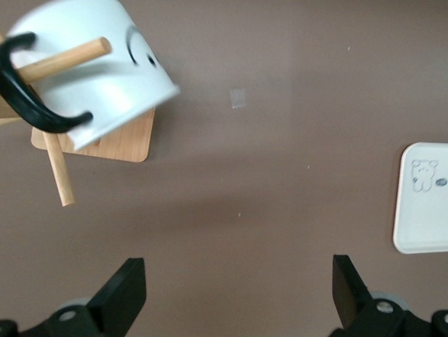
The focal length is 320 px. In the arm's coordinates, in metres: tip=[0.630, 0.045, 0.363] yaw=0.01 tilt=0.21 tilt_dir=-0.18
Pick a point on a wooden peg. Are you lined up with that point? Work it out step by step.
Wooden peg: at (65, 59)
Spot straight below the gripper: (208, 153)
Error right in the picture ≈ -0.089 m
Error up in the picture ≈ 0.108 m
Picture right, in the arm's axes = (cos(yaw), sin(yaw)) = (cos(0.01), sin(0.01)) = (1.000, 0.010)
Picture up, in the arm's axes = (-sin(yaw), cos(yaw)) = (-0.010, 1.000)
Move = error right × picture right + error up × picture up = -0.089 × (1.000, 0.010) + 0.108 × (-0.010, 1.000) = (-0.090, 0.107) m
Goal = tip + move = (0.630, 0.045) + (-0.090, 0.107) = (0.540, 0.152) m
Distance to move = √((-0.090)² + 0.107²) = 0.140 m
Lined up (within 0.02 m)? 0.140 ≥ 0.02, so no
